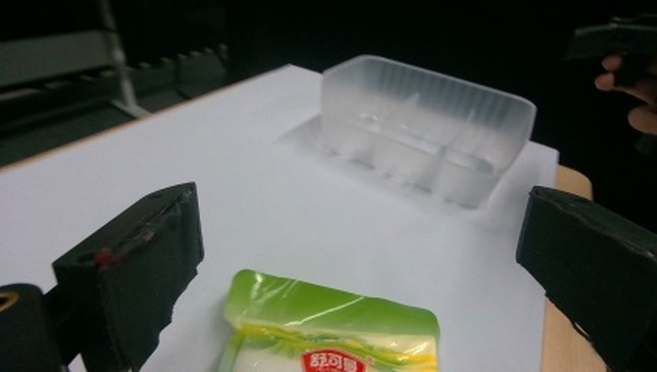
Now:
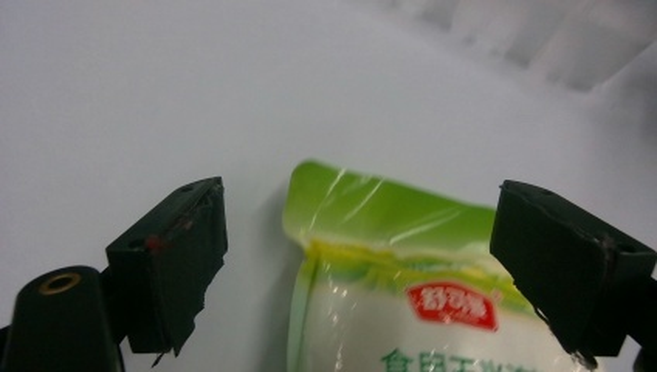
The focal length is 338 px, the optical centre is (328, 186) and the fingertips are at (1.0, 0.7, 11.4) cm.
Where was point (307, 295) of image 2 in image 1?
[233, 359]
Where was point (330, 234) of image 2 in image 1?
[257, 319]
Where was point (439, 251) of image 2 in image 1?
[334, 330]
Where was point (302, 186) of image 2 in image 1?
[239, 287]
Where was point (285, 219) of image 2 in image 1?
[226, 310]
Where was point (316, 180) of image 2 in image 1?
[248, 282]
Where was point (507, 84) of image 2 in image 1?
[413, 207]
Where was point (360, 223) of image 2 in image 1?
[278, 311]
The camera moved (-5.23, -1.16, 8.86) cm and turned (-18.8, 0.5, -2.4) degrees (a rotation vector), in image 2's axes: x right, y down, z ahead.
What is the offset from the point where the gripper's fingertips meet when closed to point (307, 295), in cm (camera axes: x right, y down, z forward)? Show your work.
Match in image 1: (233, 359)
Lens distortion: small
Corrected for the turn = (233, 359) rotated by (18.8, -0.5, 2.4) degrees = (235, 232)
Disparity in x = 235 - 307 = -72 px
Pixels from centre = 235 - 328 = -93 px
Depth = (focal length · move right - pixels from centre · move ahead) / disparity = (338 · (-5.23) - (-93) · 8.86) / (-72) = (-1767.74 - (-823.98)) / (-72) = -943.76 / (-72) = 13.1 cm
Right of the camera = (x - centre x) · depth / focal length = (307 - 328) · 13.1 / 338 = -0.8 cm
Down from the camera = (y - centre y) · depth / focal length = (295 - 186) · 13.1 / 338 = 4.2 cm
Offset = (right, down, depth) - fingertips = (-0.8, 4.2, 13.1) - (1.0, 0.7, 11.4) = (-1.8, 3.5, 1.7) cm
If I closed now, would that point be between the fingertips? no
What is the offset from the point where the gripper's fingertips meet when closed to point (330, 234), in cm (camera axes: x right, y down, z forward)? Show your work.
Match in image 1: (257, 319)
Lens distortion: small
Corrected for the turn = (257, 319) rotated by (18.8, -0.5, 2.4) degrees = (256, 199)
Disparity in x = 256 - 330 = -74 px
Pixels from centre = 256 - 328 = -72 px
Depth = (focal length · move right - pixels from centre · move ahead) / disparity = (338 · (-5.23) - (-72) · 8.86) / (-74) = (-1767.74 - (-637.92)) / (-74) = -1129.82 / (-74) = 15.3 cm
Right of the camera = (x - centre x) · depth / focal length = (330 - 328) · 15.3 / 338 = 0.1 cm
Down from the camera = (y - centre y) · depth / focal length = (234 - 186) · 15.3 / 338 = 2.2 cm
Offset = (right, down, depth) - fingertips = (0.1, 2.2, 15.3) - (1.0, 0.7, 11.4) = (-0.9, 1.5, 3.9) cm
If I closed now, would that point be between the fingertips? no
